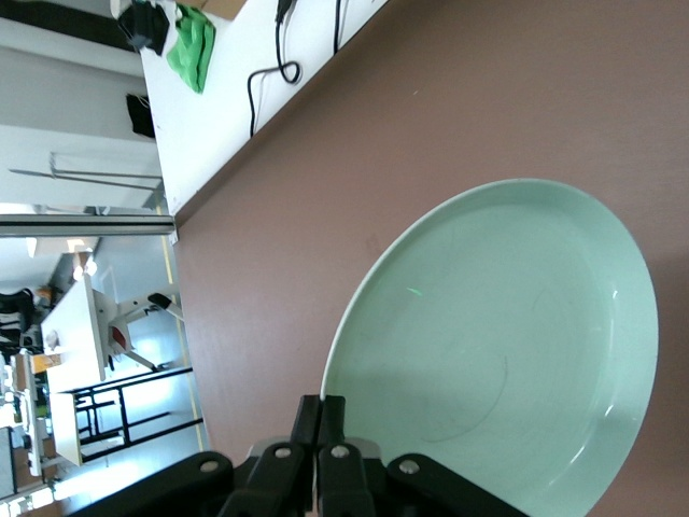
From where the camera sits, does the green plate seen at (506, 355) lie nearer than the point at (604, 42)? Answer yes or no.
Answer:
yes
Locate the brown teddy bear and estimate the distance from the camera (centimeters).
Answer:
This image doesn't seem to have a brown teddy bear in it.
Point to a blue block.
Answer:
I can't spot any blue block.
